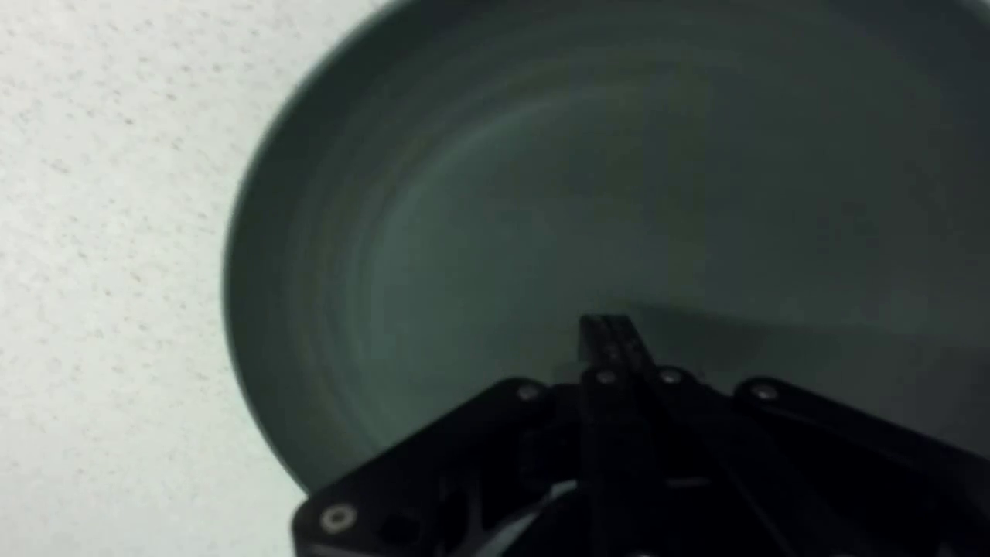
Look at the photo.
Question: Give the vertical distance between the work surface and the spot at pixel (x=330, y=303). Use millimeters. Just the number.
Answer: 16

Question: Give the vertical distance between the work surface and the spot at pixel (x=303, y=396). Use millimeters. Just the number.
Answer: 29

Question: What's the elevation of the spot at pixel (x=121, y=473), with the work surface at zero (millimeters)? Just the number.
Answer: 0

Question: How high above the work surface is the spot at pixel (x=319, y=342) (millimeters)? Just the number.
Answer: 20

